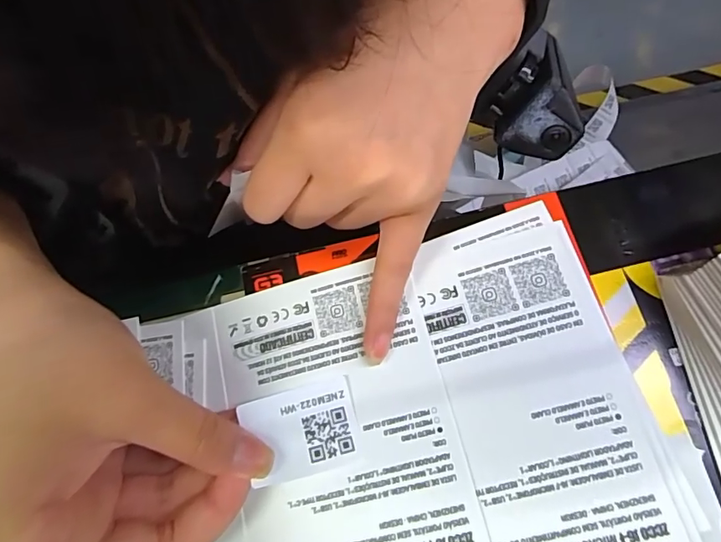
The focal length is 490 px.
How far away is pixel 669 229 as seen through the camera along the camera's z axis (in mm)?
222

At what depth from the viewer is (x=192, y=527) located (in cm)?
15.4

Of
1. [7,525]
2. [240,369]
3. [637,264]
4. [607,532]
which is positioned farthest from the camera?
[637,264]

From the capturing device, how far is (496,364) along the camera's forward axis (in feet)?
0.570

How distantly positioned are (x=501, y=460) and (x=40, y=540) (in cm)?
13.3

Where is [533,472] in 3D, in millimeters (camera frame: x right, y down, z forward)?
(56, 65, 161)

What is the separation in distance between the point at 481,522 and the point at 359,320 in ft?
0.254

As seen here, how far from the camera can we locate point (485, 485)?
0.533 feet

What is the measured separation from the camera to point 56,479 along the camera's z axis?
0.125m

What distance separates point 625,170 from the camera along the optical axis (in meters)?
0.649

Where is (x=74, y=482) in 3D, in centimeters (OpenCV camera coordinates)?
(-7.6, 5.6, 12.9)

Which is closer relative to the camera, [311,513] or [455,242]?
[311,513]

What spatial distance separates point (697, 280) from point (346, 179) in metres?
0.142

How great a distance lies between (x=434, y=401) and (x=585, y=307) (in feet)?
0.205

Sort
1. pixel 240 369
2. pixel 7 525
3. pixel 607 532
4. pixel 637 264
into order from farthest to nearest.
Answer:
pixel 637 264 > pixel 240 369 > pixel 607 532 > pixel 7 525

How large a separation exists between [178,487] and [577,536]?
0.425 feet

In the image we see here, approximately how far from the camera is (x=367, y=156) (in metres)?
0.149

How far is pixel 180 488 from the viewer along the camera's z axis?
6.55 inches

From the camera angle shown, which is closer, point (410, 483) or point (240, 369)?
point (410, 483)

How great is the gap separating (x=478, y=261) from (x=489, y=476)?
0.075 m

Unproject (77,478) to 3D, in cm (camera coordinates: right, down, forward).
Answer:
(-7.6, 5.6, 13.0)

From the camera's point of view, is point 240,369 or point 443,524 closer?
point 443,524

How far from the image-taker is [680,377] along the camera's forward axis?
0.201 m
